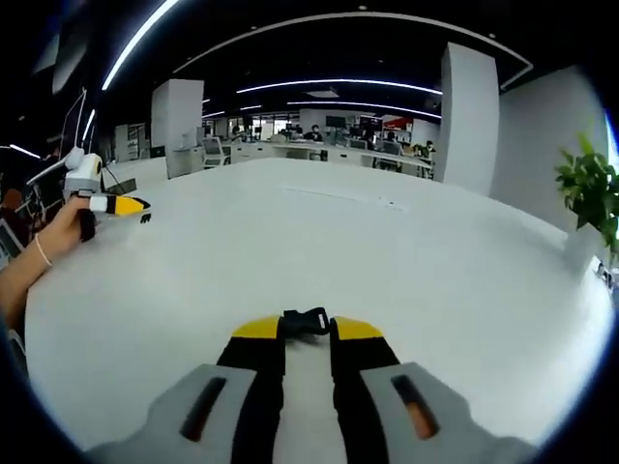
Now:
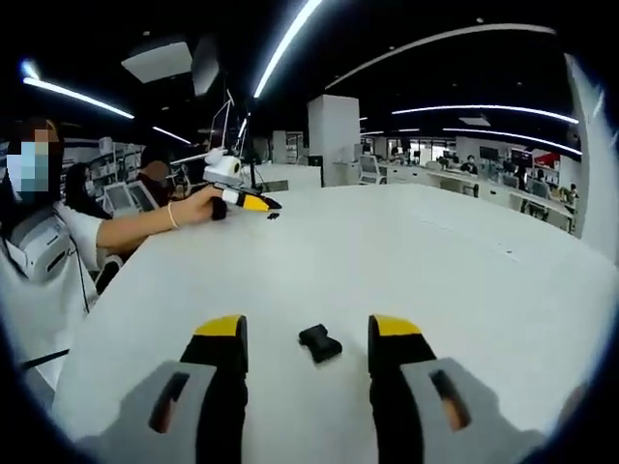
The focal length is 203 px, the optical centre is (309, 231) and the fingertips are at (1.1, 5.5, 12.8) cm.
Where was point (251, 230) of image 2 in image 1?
[127, 240]
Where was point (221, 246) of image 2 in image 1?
[103, 267]
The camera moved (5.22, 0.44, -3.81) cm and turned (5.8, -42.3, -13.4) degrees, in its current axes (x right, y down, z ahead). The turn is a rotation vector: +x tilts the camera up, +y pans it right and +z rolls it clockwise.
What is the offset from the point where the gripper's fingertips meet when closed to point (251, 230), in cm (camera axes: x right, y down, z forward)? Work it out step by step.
Same point in image 1: (127, 240)
Lens distortion: too large to triangulate
Depth ~ 36.4 cm
Right of the camera = (x - centre x) * depth / focal length = (251 - 309) * 36.4 / 203 = -10.4 cm
Down from the camera = (y - centre y) * depth / focal length = (230 - 231) * 36.4 / 203 = -0.2 cm
From the fingertips = (right, down, depth) - fingertips = (-10.4, -0.2, 36.4) - (1.1, 5.5, 12.8) = (-11.5, -5.7, 23.6) cm
Between the fingers? no
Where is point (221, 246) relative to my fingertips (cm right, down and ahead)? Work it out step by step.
Same point in image 1: (103, 267)
Lens distortion: too large to triangulate
Depth ~ 30.3 cm
Right of the camera ~ -13.9 cm
Down from the camera ~ 2.4 cm
From the fingertips = (right, down, depth) - fingertips = (-13.9, 2.4, 30.3) - (1.1, 5.5, 12.8) = (-15.0, -3.1, 17.5) cm
Between the fingers? no
